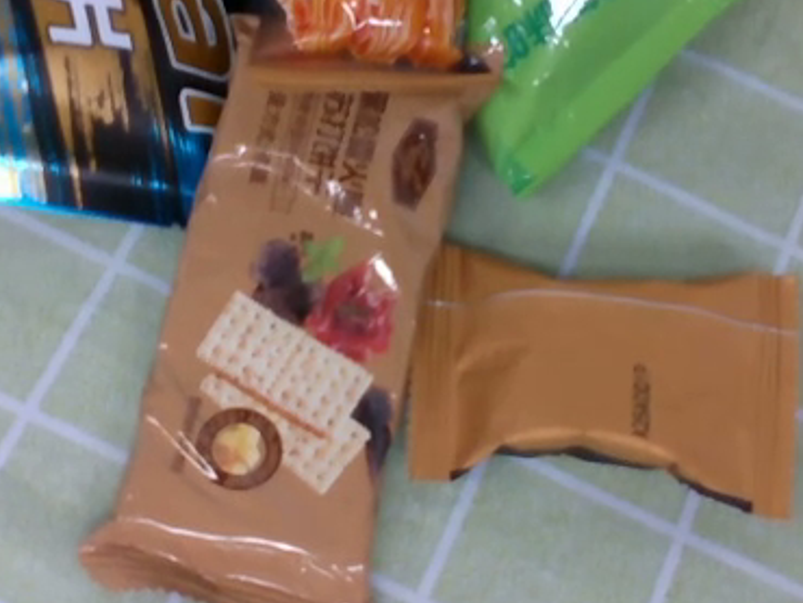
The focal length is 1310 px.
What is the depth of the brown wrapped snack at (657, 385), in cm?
28.4
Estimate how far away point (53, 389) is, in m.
0.282
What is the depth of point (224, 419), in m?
0.267
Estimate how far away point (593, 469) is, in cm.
29.3
